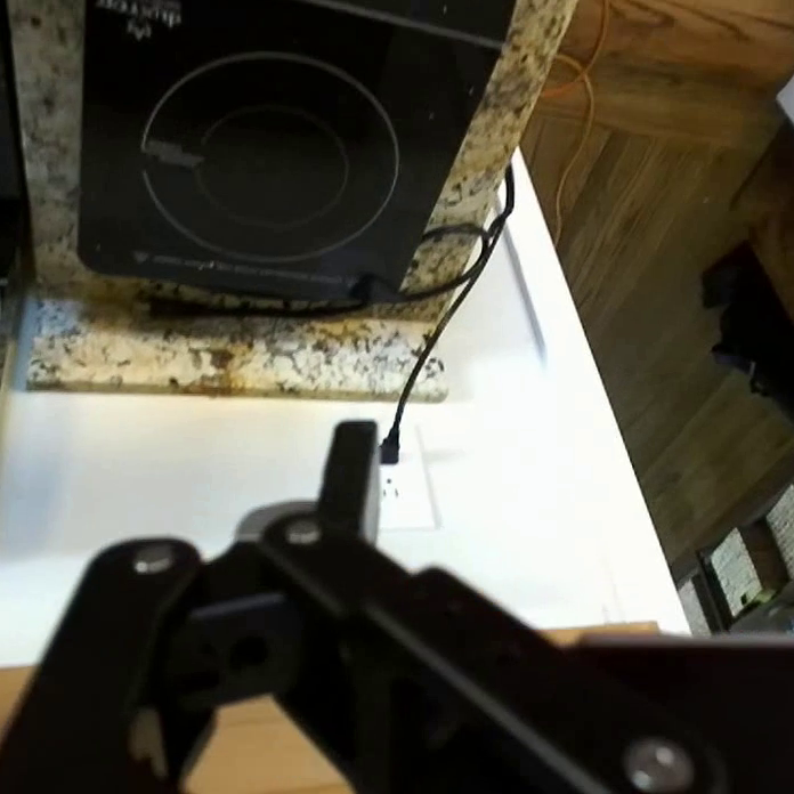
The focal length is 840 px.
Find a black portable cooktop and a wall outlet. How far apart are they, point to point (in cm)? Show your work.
Black portable cooktop: at (282, 88), depth ≈ 63.4 cm
Wall outlet: at (408, 512), depth ≈ 82.9 cm
Difference in the image plane ≈ 36.2 cm
Depth difference = 82.9 - 63.4 = 19.5 cm
Total distance = sqrt(difference in the image plane^2 + depth difference^2) = sqrt(36.2^2 + 19.5^2) = 41.1 cm
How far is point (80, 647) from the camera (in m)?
0.092
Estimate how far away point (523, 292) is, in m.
1.092
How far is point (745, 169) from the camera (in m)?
2.248
